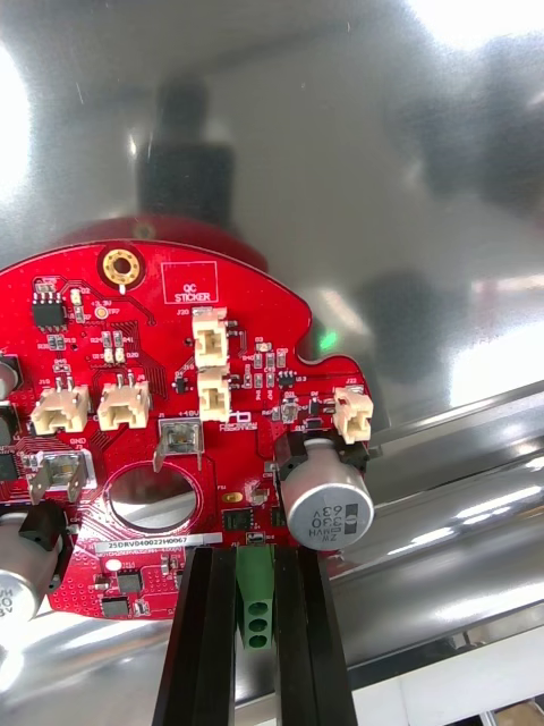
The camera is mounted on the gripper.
Input: What is the depth value of the red circuit board located at x=170, y=419? In cm, please. A rough figure will do. Tell me briefly.
Output: 10 centimetres, roughly.
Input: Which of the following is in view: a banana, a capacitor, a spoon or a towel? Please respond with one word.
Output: Capacitor
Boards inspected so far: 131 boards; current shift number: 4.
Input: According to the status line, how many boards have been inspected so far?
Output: 131 boards
Input: camera to the point located at x=340, y=136 distance pls
In cm, please. A rough figure will do. Tell me briefly.
Output: I'd say 9 centimetres.
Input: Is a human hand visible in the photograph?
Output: No, none is visible.
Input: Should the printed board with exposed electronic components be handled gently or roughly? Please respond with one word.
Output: Gently
Input: Straight-line distance, the point located at x=340, y=136 to point x=324, y=457? In cm, please. A rough figure will do. Tell me briefly.
Output: Just about 7 centimetres.
